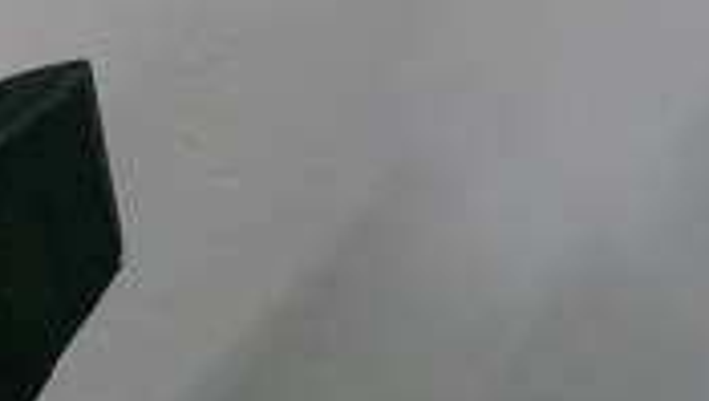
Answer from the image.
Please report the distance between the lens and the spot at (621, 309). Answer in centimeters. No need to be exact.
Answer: 12 centimeters
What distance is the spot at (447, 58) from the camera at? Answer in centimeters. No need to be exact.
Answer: 14 centimeters
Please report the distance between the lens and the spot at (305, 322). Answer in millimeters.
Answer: 131 millimeters
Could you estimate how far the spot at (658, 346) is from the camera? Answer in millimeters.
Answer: 122 millimeters
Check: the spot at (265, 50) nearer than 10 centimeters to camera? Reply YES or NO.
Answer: NO
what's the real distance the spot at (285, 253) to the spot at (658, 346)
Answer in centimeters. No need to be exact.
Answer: 6 centimeters
